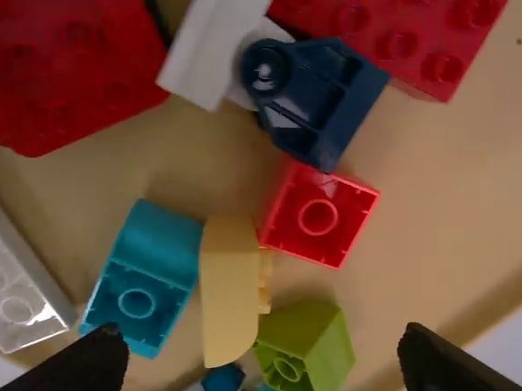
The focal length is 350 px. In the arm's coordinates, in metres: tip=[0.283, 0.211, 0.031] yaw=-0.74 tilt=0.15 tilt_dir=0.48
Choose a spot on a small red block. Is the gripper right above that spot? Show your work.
Small red block: pixel (319, 219)
Spot straight below the gripper: (256, 294)
Gap right in the picture ≈ 0.023 m
Gap up in the picture ≈ 0.022 m
Picture right, in the arm's axes = (cos(yaw), sin(yaw)) = (cos(-0.74), sin(-0.74)) = (0.738, -0.674)
Picture up, in the arm's axes = (-sin(yaw), cos(yaw)) = (0.674, 0.738)
Move = gap right × picture right + gap up × picture up = 0.023 × (0.738, -0.674) + 0.022 × (0.674, 0.738) = (0.032, 0.001) m
Goal = tip + move = (0.283, 0.211) + (0.032, 0.001) = (0.315, 0.212) m
Length of the move = √(0.032² + 0.001²) = 0.032 m
Lined up (within 0.02 m)? 0.032 ≥ 0.02, so no
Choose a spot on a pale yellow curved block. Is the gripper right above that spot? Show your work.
Pale yellow curved block: pixel (228, 289)
Spot straight below the gripper: (256, 294)
Gap right in the picture ≈ -0.010 m
Gap up in the picture ≈ 0.003 m
Picture right, in the arm's axes = (cos(yaw), sin(yaw)) = (cos(-0.74), sin(-0.74)) = (0.738, -0.674)
Picture up, in the arm's axes = (-sin(yaw), cos(yaw)) = (0.674, 0.738)
Move = gap right × picture right + gap up × picture up = -0.010 × (0.738, -0.674) + 0.003 × (0.674, 0.738) = (-0.005, 0.009) m
Goal = tip + move = (0.283, 0.211) + (-0.005, 0.009) = (0.278, 0.220) m
Length of the move = √((-0.005)² + 0.009²) = 0.010 m
Lined up (within 0.02 m)? 0.010 < 0.02, so yes
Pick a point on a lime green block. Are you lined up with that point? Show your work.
Lime green block: pixel (310, 347)
Spot straight below the gripper: (256, 294)
Gap right in the picture ≈ 0.021 m
Gap up in the picture ≈ -0.030 m
Picture right, in the arm's axes = (cos(yaw), sin(yaw)) = (cos(-0.74), sin(-0.74)) = (0.738, -0.674)
Picture up, in the arm's axes = (-sin(yaw), cos(yaw)) = (0.674, 0.738)
Move = gap right × picture right + gap up × picture up = 0.021 × (0.738, -0.674) + (-0.030) × (0.674, 0.738) = (-0.005, -0.036) m
Goal = tip + move = (0.283, 0.211) + (-0.005, -0.036) = (0.278, 0.175) m
Length of the move = √((-0.005)² + (-0.036)²) = 0.036 m
Lined up (within 0.02 m)? 0.036 ≥ 0.02, so no
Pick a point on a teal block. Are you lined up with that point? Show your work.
Teal block: pixel (141, 279)
Spot straight below the gripper: (256, 294)
Gap right in the picture ≈ -0.043 m
Gap up in the picture ≈ 0.000 m
Picture right, in the arm's axes = (cos(yaw), sin(yaw)) = (cos(-0.74), sin(-0.74)) = (0.738, -0.674)
Picture up, in the arm's axes = (-sin(yaw), cos(yaw)) = (0.674, 0.738)
Move = gap right × picture right + gap up × picture up = -0.043 × (0.738, -0.674) + 0.000 × (0.674, 0.738) = (-0.032, 0.029) m
Goal = tip + move = (0.283, 0.211) + (-0.032, 0.029) = (0.251, 0.240) m
Length of the move = √((-0.032)² + 0.029²) = 0.043 m
Lined up (within 0.02 m)? 0.043 ≥ 0.02, so no
